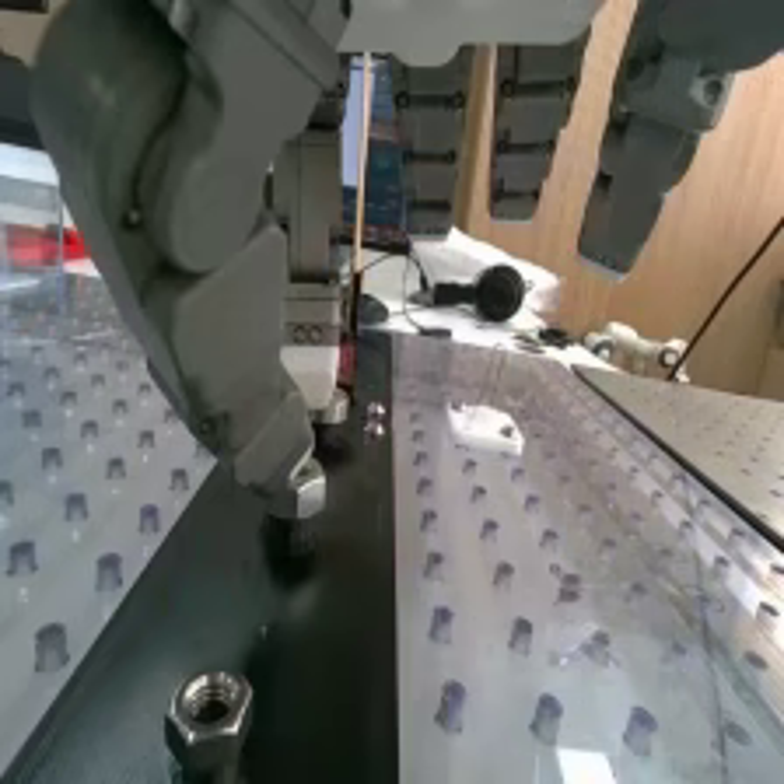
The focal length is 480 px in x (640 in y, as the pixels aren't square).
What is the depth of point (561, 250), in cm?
258.8
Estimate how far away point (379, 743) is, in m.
0.10
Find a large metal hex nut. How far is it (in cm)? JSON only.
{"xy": [208, 719], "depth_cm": 8.3}
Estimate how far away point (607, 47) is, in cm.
242.1
